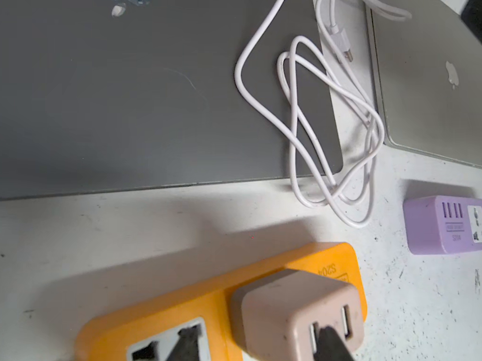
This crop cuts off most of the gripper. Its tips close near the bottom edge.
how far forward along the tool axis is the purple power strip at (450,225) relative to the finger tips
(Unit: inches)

It's 7 inches.

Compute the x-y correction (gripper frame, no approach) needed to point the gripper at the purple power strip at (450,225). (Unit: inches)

To line the gripper up with the purple power strip at (450,225) in its own frame, it should move 7 inches right and 3 inches down.

